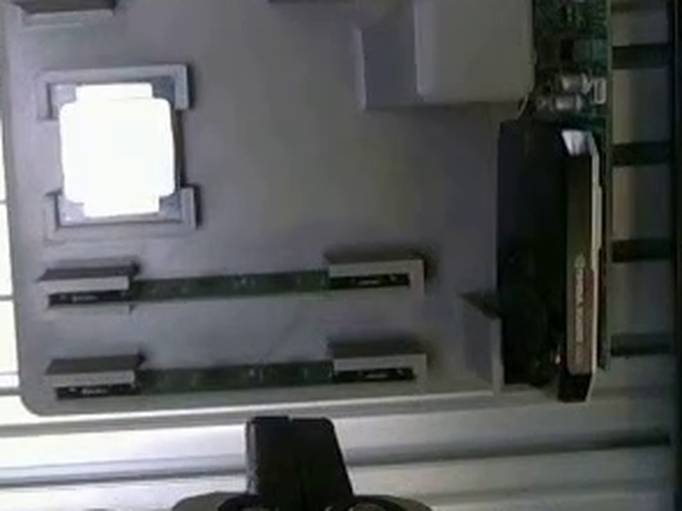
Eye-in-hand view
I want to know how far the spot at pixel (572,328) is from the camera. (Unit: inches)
Estimated at 12.0 inches.
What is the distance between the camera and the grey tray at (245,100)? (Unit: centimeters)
35.0 centimeters, roughly.
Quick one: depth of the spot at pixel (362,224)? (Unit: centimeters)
Its depth is about 36.3 centimeters.
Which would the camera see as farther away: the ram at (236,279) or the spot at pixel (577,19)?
Farther: the ram at (236,279)
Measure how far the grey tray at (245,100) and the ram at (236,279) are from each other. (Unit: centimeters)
That's roughly 7.1 centimeters.
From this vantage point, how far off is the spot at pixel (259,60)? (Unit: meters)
The camera is 0.349 meters from the spot at pixel (259,60).
